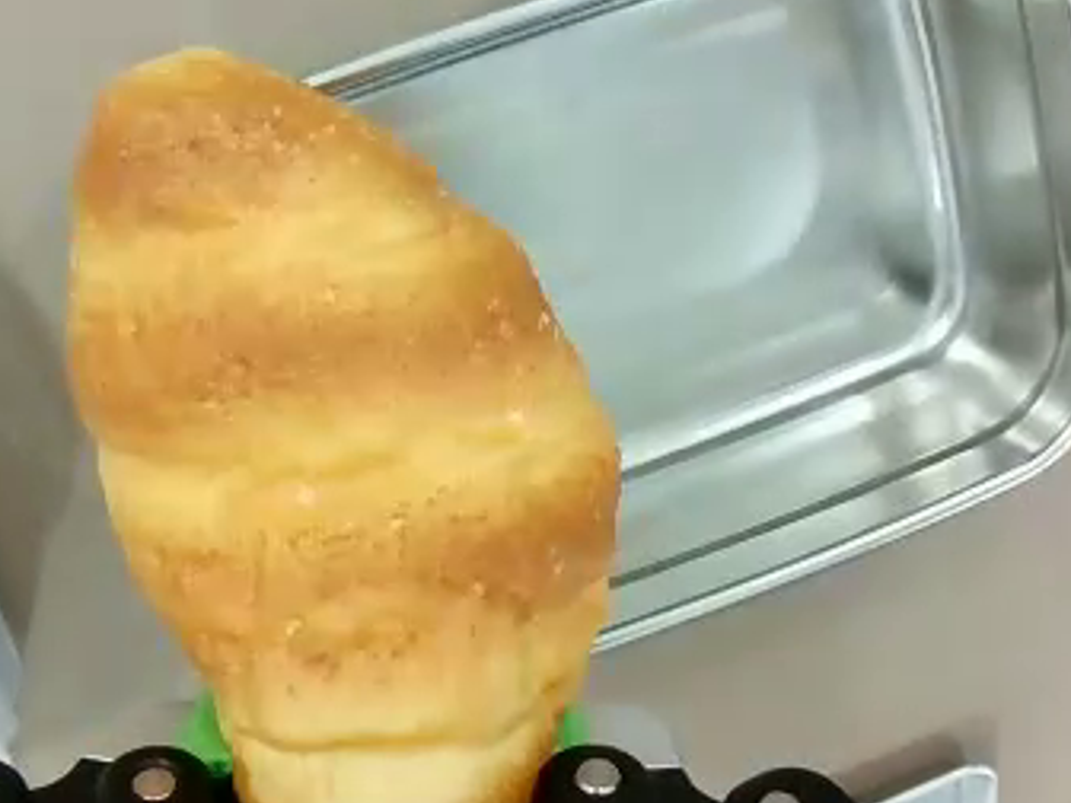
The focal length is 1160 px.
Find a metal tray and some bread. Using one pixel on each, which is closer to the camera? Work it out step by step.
Metal tray: at (792, 164), depth: about 25.0 cm
Bread: at (355, 434), depth: about 10.0 cm
Compare the depths: 10.0 < 25.0
Answer: bread
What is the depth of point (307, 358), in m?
0.100
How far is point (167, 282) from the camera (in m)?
0.101
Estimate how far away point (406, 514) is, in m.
0.099
